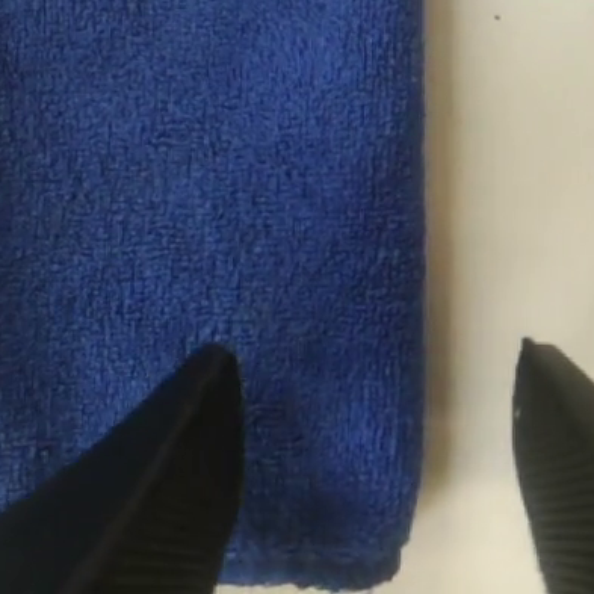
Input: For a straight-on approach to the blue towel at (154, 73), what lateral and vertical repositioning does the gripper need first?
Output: 0.04 metres left, 0.05 metres up
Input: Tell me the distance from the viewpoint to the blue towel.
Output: 0.13 metres
